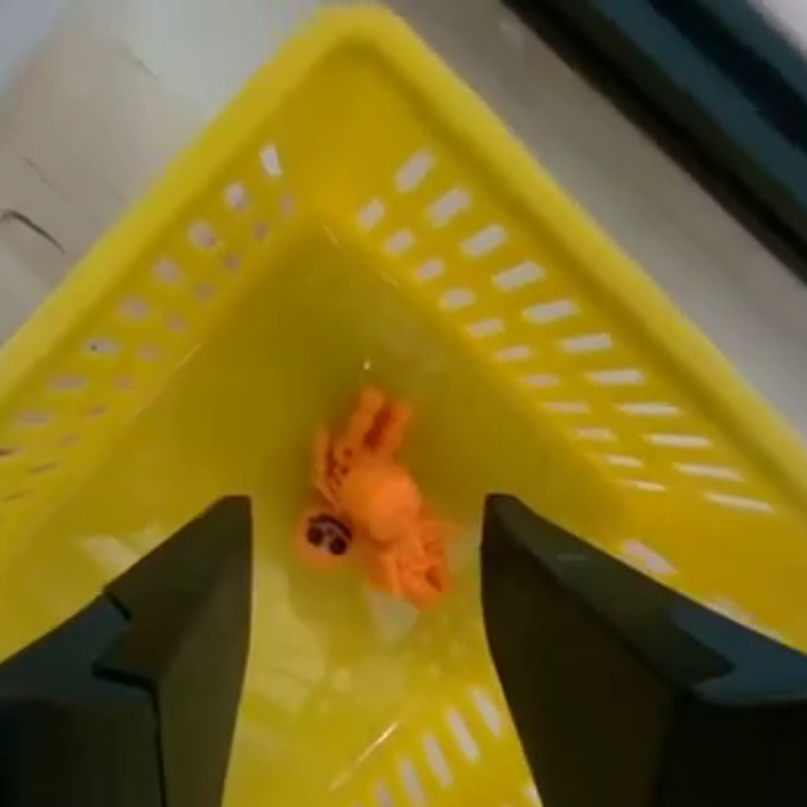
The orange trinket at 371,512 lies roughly 2.5 cm from the fingertips.
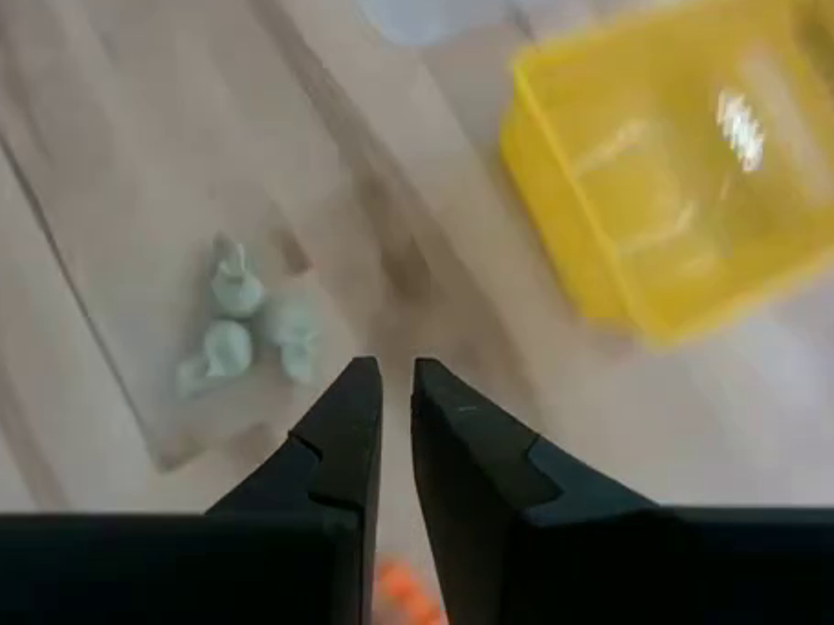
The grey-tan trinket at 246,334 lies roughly 12.1 cm from the fingertips.
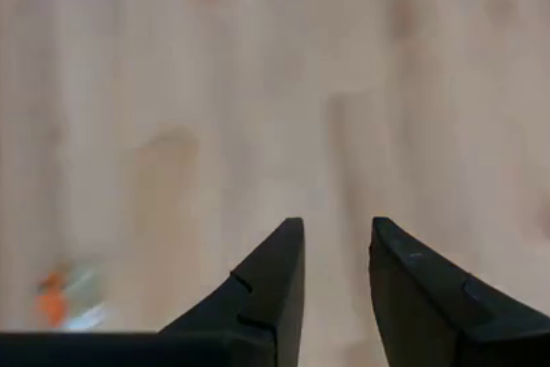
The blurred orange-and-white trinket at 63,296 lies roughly 22.7 cm from the fingertips.
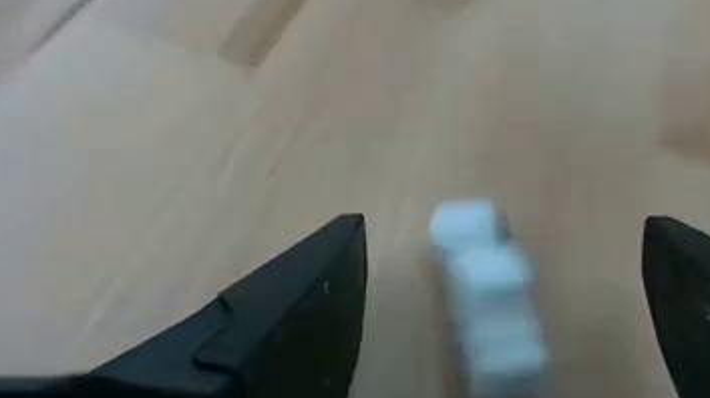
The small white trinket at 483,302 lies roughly 1.3 cm from the fingertips.
